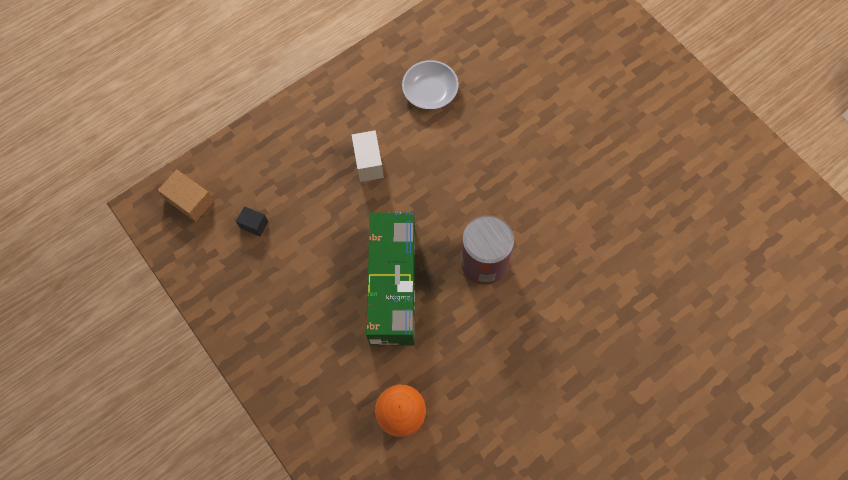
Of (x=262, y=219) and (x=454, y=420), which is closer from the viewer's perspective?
(x=454, y=420)

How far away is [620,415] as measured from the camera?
1.14 metres

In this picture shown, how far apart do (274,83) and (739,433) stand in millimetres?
1684

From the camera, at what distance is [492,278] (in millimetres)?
1182

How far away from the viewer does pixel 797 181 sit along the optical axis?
49.77 inches

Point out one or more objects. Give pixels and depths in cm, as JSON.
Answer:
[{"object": "box", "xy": [186, 195], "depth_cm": 123.4}]

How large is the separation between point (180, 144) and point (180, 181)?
1.09 meters

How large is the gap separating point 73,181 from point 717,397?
6.046ft

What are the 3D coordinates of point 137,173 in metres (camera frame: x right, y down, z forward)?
(-0.822, -0.191, 2.236)

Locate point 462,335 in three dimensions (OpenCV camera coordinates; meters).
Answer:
(0.058, 0.145, 1.183)

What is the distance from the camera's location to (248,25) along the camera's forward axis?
2.41m

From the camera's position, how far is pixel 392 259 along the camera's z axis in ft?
3.79

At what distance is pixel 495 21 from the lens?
1383 mm

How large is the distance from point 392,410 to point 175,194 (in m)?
0.49

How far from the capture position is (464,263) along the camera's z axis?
1175 millimetres

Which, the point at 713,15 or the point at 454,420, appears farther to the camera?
the point at 713,15

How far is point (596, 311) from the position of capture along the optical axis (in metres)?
1.19
